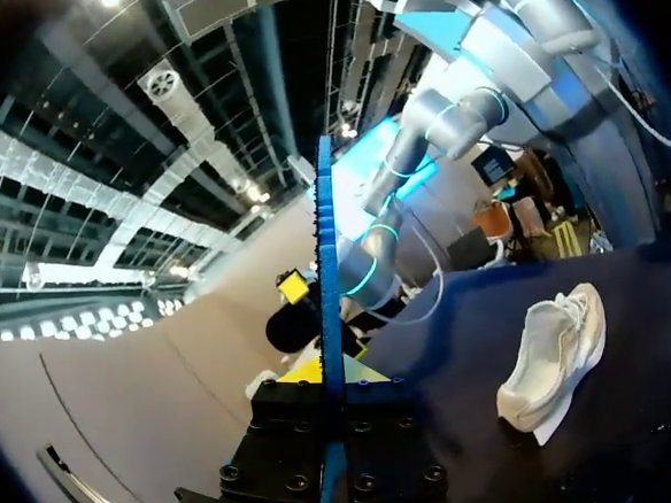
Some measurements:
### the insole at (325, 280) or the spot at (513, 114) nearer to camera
the insole at (325, 280)

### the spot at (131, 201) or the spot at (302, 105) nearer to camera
the spot at (131, 201)

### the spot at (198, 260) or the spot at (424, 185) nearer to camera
the spot at (424, 185)

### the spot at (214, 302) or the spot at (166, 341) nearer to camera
the spot at (166, 341)

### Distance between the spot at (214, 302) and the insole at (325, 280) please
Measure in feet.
10 feet

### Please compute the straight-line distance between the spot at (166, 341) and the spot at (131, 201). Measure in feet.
11 feet

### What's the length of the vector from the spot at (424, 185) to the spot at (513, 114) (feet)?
6 feet

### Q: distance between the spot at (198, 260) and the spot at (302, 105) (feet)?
17 feet

